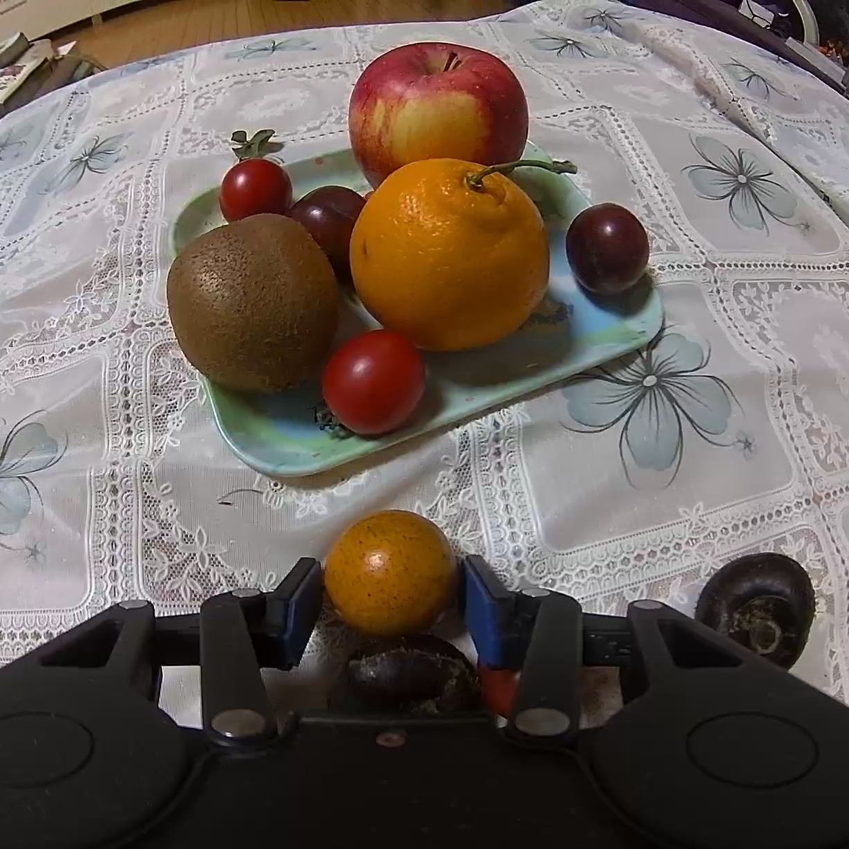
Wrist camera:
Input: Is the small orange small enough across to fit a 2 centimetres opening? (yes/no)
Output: no
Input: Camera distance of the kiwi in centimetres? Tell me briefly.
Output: 15.1 centimetres.
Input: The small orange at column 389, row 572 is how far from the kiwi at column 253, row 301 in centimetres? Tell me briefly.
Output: Just about 9.2 centimetres.
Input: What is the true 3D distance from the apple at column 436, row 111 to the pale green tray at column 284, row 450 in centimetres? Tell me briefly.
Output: That's roughly 13.6 centimetres.
